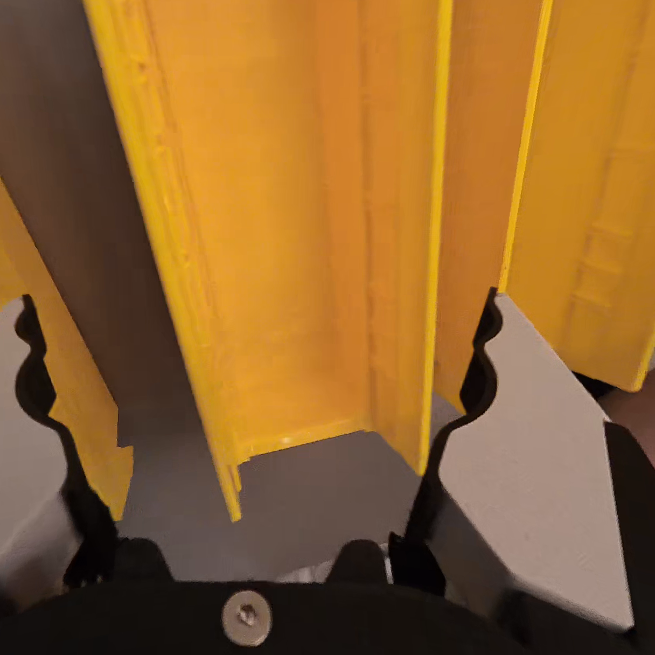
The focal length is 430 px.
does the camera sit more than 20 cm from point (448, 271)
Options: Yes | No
Yes
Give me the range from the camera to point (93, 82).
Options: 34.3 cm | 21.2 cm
21.2 cm
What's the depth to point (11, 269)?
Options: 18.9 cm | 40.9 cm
18.9 cm
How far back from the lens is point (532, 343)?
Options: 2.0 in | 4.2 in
4.2 in
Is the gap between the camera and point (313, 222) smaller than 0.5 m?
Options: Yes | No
Yes
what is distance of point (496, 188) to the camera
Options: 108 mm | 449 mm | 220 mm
220 mm
